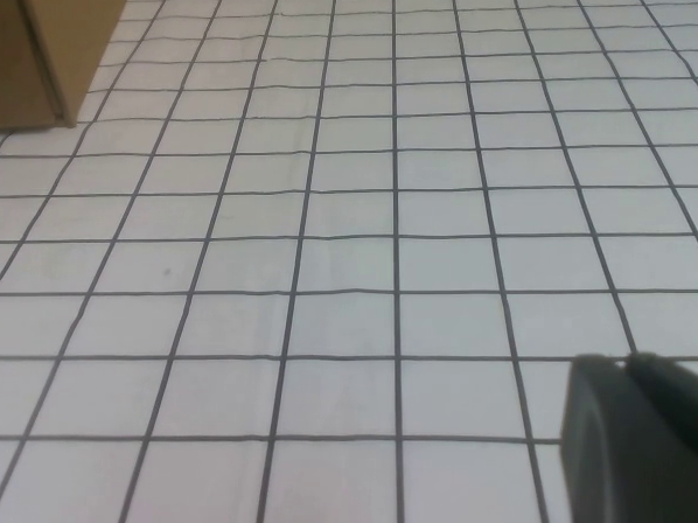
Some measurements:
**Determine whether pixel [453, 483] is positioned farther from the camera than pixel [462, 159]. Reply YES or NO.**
NO

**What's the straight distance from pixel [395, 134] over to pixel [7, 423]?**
Approx. 249 mm

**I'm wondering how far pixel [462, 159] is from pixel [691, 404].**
Approx. 302 mm

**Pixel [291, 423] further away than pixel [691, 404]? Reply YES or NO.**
YES

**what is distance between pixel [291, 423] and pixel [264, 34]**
Approx. 340 mm

